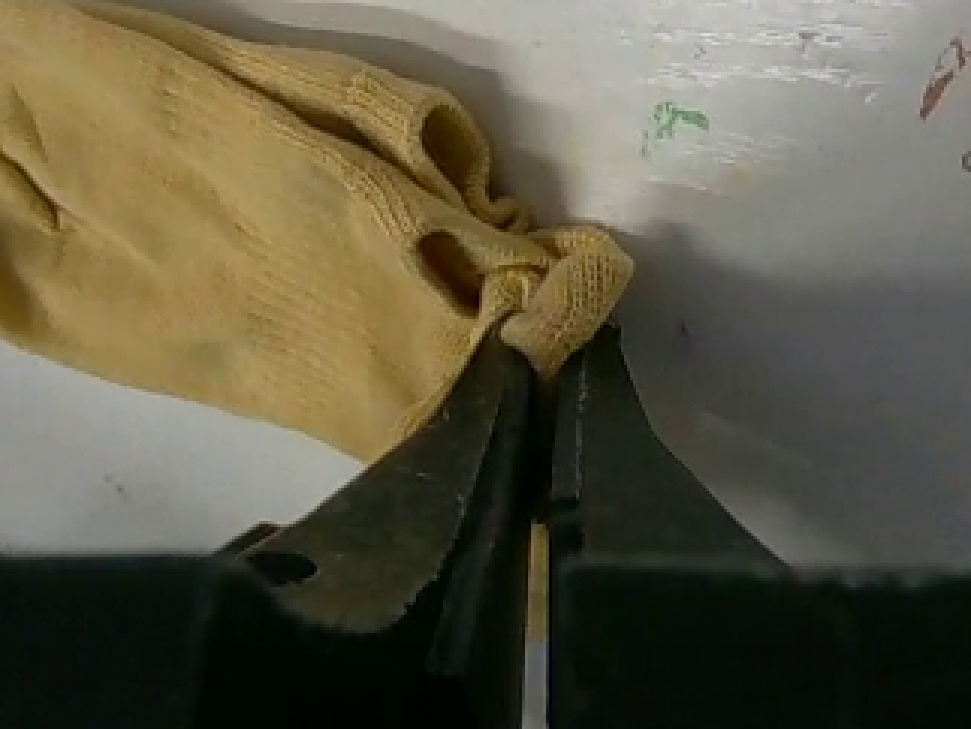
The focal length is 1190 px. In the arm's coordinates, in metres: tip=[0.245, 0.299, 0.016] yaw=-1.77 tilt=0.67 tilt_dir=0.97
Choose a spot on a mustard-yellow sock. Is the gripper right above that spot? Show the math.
Mustard-yellow sock: pixel (266, 233)
Where the gripper would land: (586, 323)
Offset right in the picture ≈ -0.046 m
Offset up in the picture ≈ 0.002 m
Picture right, in the arm's axes = (cos(yaw), sin(yaw)) = (cos(-1.77), sin(-1.77)) = (-0.198, -0.980)
Picture up, in the arm's axes = (-sin(yaw), cos(yaw)) = (0.980, -0.198)
Move = offset right × picture right + offset up × picture up = -0.046 × (-0.198, -0.980) + 0.002 × (0.980, -0.198) = (0.011, 0.045) m
Target = tip + move = (0.245, 0.299) + (0.011, 0.045) = (0.256, 0.344) m
Distance to move = √(0.011² + 0.045²) = 0.046 m
Lined up (within 0.02 m)? 0.046 ≥ 0.02, so no
